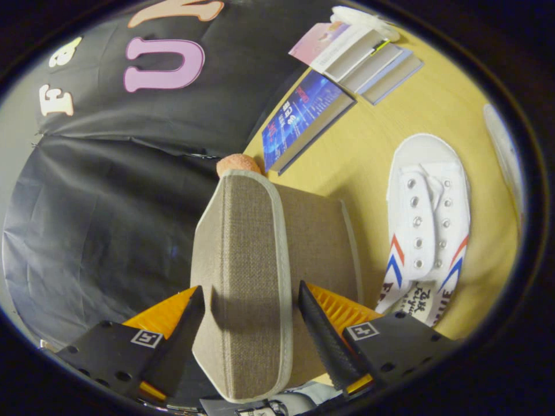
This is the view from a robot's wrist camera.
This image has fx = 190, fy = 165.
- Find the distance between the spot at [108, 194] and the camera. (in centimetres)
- Around 56.7 cm.
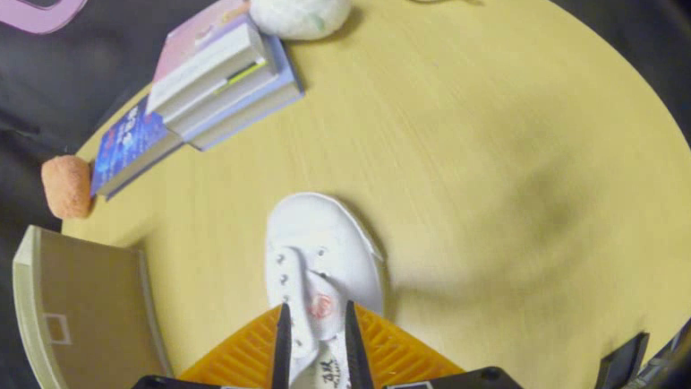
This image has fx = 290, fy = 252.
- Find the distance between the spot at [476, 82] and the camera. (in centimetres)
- Around 27.2 cm.
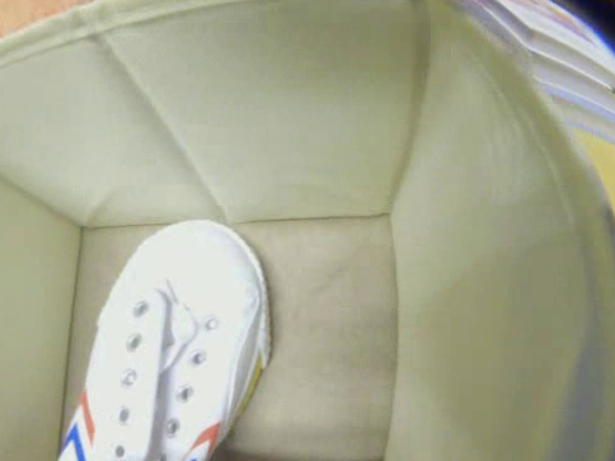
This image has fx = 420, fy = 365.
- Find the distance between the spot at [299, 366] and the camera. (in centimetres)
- Around 20.5 cm.
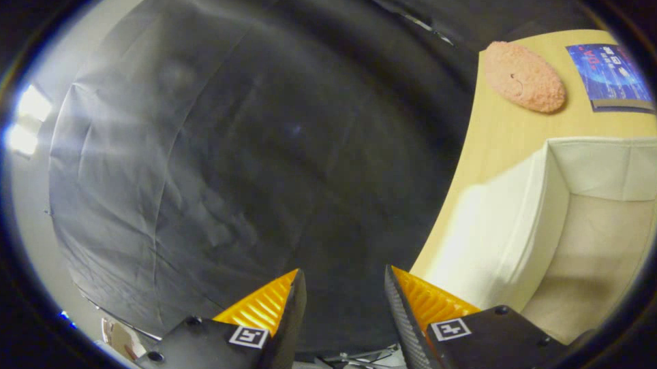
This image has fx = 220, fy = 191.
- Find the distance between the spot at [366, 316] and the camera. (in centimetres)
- Around 58.9 cm.
